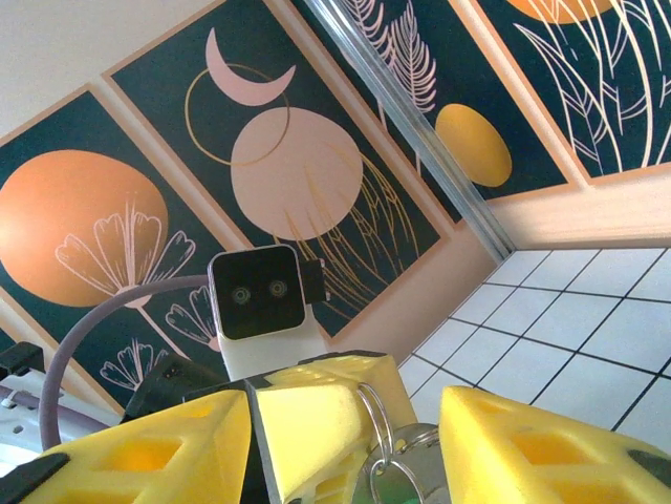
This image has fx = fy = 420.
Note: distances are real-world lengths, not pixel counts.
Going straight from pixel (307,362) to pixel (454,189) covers 74 cm.
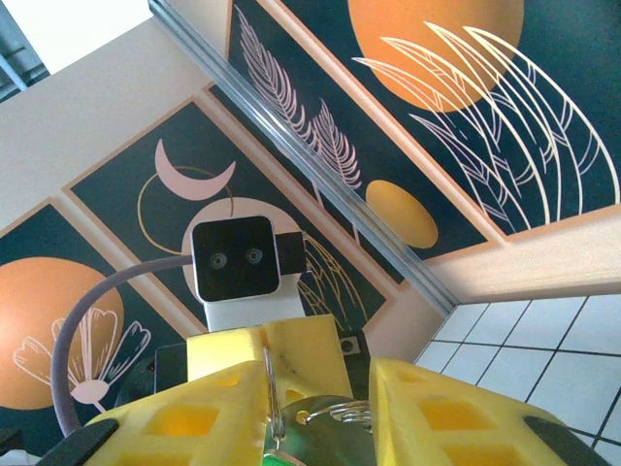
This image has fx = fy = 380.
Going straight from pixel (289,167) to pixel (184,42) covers 36 cm.
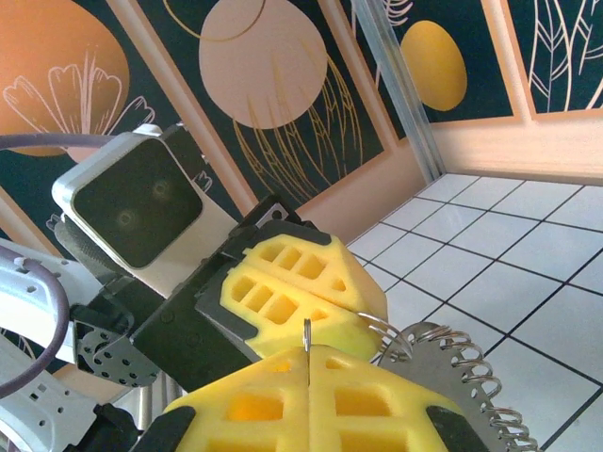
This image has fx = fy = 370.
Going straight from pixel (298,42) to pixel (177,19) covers 23 cm.
